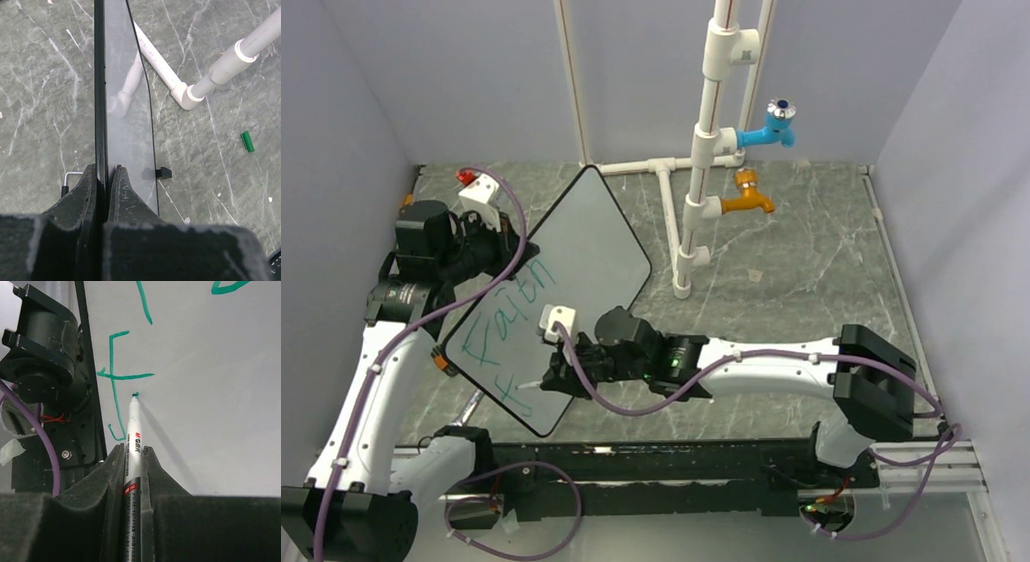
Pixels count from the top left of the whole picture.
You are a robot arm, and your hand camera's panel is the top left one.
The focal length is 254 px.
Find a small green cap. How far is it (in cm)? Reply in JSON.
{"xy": [246, 141], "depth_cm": 48.7}
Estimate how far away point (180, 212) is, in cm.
42.5
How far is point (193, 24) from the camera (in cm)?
55.2
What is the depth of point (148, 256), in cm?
3.2
